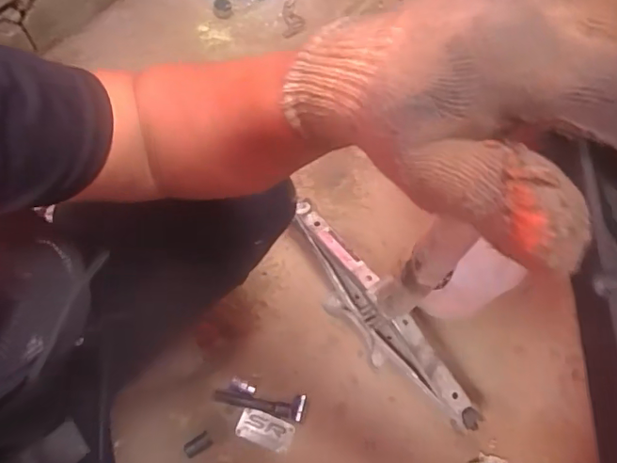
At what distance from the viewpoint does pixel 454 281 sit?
2.580 feet

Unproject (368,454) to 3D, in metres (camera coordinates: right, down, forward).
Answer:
(0.093, 0.346, 0.814)

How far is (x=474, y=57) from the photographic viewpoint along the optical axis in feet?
0.518

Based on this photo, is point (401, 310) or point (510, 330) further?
point (510, 330)

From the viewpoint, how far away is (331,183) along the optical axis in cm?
101.1

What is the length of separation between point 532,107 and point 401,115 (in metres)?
0.042

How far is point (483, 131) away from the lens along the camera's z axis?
16.8 cm

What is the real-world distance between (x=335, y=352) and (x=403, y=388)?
128mm

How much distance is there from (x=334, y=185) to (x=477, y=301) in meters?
0.353

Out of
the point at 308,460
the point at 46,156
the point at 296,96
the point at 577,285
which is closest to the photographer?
the point at 577,285

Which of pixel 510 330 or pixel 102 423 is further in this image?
pixel 510 330

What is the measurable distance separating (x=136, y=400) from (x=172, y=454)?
9.6 centimetres

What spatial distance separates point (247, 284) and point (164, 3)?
65.2 centimetres

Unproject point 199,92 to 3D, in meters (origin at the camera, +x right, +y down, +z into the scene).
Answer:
(-0.065, -0.084, 0.320)

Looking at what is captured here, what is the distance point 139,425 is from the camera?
0.790 m

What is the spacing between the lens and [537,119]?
158 mm

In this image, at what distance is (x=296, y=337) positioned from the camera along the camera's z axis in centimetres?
88.7

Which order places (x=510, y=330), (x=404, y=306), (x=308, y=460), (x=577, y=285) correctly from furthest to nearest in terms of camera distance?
(x=510, y=330), (x=308, y=460), (x=404, y=306), (x=577, y=285)

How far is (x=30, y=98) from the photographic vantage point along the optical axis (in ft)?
0.964

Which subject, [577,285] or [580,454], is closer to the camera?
[577,285]

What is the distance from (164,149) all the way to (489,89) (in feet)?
0.786

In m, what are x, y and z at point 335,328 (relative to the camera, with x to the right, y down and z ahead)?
(0.046, 0.167, 0.899)

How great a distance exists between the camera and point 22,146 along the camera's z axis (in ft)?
0.971
